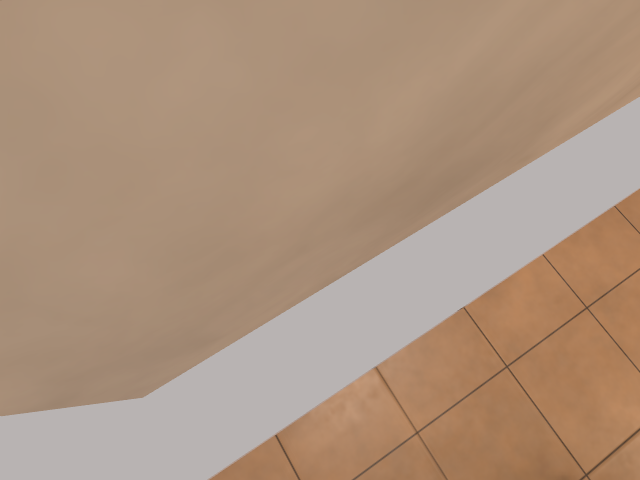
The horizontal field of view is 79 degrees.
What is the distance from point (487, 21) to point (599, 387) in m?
1.285

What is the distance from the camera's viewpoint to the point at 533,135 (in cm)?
108.5

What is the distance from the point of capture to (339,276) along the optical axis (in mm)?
1287

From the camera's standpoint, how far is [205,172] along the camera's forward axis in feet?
1.218

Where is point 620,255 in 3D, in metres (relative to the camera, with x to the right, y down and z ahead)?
(1.066, 0.055, 1.388)

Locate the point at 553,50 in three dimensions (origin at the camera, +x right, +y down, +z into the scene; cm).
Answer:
(36.3, -29.5, 60.9)

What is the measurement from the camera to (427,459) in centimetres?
115.4

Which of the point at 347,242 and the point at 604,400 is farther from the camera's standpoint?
the point at 604,400

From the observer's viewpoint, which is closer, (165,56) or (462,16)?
(165,56)

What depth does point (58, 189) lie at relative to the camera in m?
0.287

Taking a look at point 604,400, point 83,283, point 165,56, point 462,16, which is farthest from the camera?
point 604,400

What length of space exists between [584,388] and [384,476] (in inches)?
27.19

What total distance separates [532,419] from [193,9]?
1393 millimetres

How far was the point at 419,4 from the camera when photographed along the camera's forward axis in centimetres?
33.6

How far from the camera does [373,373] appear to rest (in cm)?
122.8

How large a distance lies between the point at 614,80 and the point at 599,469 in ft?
3.668

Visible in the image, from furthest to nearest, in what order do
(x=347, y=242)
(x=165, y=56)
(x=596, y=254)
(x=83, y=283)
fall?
(x=596, y=254) → (x=347, y=242) → (x=83, y=283) → (x=165, y=56)

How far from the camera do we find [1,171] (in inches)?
9.75

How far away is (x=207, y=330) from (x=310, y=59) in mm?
736

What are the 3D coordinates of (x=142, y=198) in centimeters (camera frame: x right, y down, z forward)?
(-15.9, -3.7, 35.1)

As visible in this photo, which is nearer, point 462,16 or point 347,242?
point 462,16

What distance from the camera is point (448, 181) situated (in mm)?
984

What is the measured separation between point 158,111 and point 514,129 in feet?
2.819
